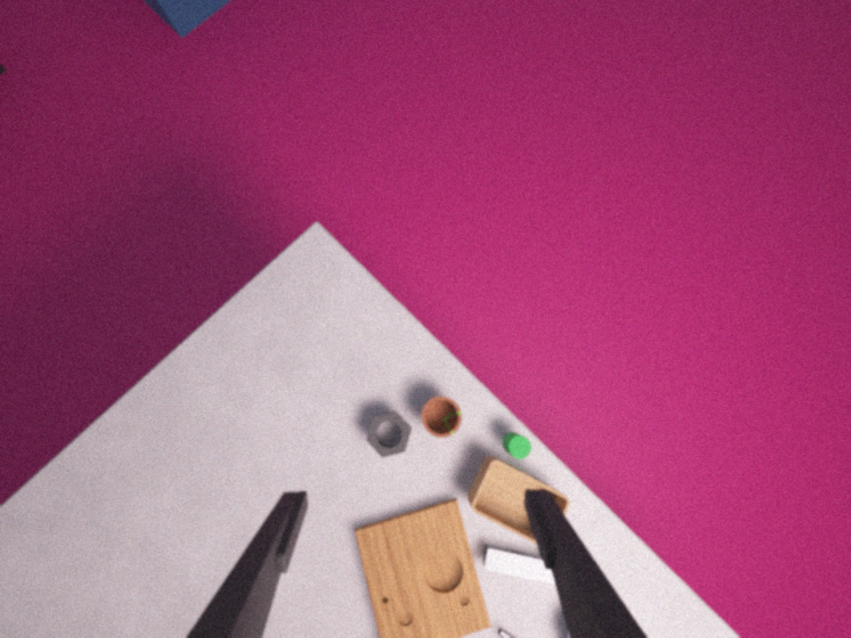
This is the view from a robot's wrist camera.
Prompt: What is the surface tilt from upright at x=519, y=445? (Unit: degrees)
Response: 89 degrees.

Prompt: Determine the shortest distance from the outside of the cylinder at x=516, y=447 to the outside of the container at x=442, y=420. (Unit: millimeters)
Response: 48 millimeters.

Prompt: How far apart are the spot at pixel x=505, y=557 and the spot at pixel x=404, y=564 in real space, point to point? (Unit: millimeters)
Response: 93 millimeters.

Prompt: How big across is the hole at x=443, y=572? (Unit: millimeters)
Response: 36 millimeters.

